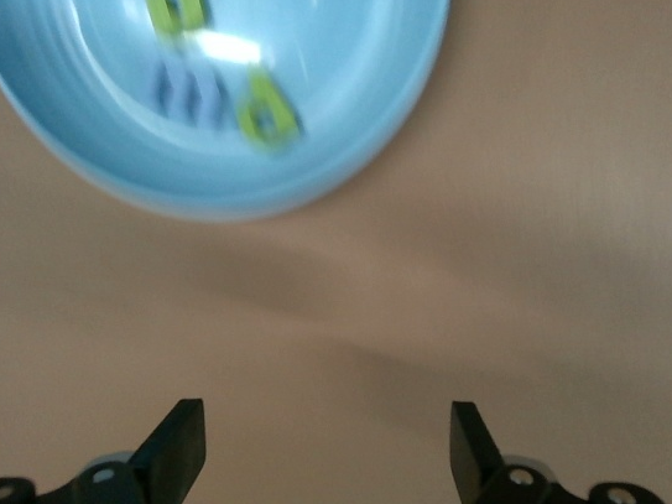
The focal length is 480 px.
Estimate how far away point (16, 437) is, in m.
0.267
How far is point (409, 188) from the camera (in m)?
0.231
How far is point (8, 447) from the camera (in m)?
0.269
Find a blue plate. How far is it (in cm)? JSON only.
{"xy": [213, 84], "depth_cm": 21.4}
